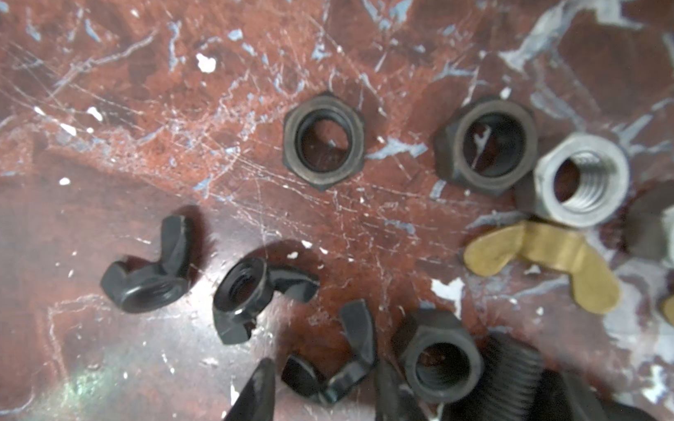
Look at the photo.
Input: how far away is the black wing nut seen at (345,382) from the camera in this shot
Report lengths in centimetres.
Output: About 9 cm
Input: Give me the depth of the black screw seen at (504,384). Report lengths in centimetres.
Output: About 9 cm
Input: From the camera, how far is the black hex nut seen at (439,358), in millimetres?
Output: About 99 mm
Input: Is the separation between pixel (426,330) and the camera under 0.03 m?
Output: No
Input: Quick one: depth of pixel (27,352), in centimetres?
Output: About 10 cm
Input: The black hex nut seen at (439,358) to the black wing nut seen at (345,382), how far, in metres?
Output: About 0.04 m
